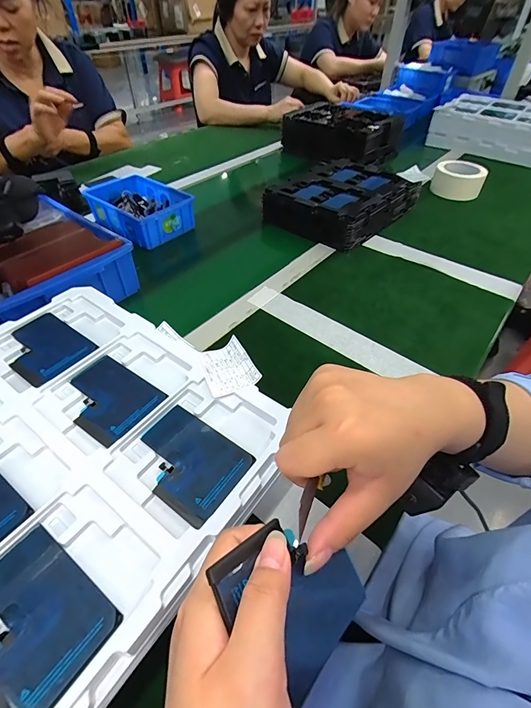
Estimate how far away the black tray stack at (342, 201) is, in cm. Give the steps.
Endpoints: (262, 217), (422, 186)
Actual span: about 34.6 cm
Span in the image = sqrt((422 - 262)^2 + (217 - 186)^2) = 163 px
Focal length: about 360 px
Distance from the camera = focal length * actual span / span in the image = 360 * 34.6 / 163 = 76.4 cm
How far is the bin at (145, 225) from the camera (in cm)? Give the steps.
Endpoints: (81, 187), (187, 232)
Actual span: about 23.3 cm
Span in the image = sqrt((187 - 81)^2 + (232 - 187)^2) = 115 px
Distance from the camera = focal length * actual span / span in the image = 360 * 23.3 / 115 = 72.9 cm
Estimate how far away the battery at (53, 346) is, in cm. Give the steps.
Endpoints: (12, 369), (73, 328)
Actual span: about 7.5 cm
Span in the image = sqrt((73 - 12)^2 + (369 - 328)^2) = 73 px
Distance from the camera = focal length * actual span / span in the image = 360 * 7.5 / 73 = 37.0 cm
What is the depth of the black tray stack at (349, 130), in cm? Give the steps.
Endpoints: (281, 126), (400, 142)
Actual span: about 35.2 cm
Span in the image = sqrt((400 - 281)^2 + (142 - 126)^2) = 120 px
Distance from the camera = focal length * actual span / span in the image = 360 * 35.2 / 120 = 105.6 cm
